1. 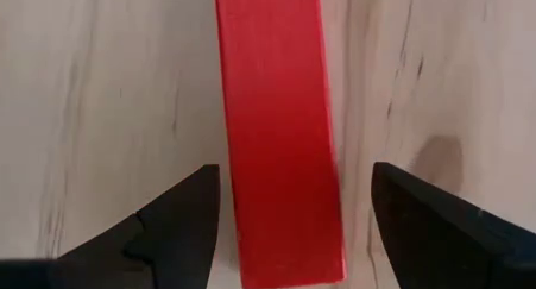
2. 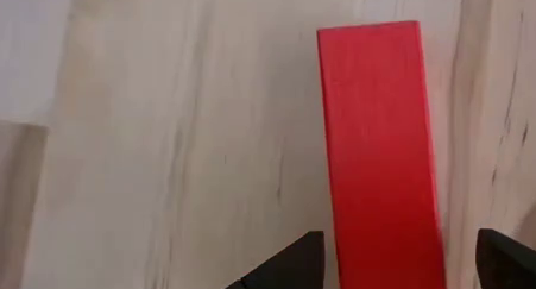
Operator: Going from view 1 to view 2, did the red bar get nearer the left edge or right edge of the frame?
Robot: right edge
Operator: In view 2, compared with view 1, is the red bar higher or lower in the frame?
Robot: lower
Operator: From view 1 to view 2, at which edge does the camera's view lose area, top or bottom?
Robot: bottom
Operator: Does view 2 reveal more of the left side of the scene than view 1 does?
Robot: yes
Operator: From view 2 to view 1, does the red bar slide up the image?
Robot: yes
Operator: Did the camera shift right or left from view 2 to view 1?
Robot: right
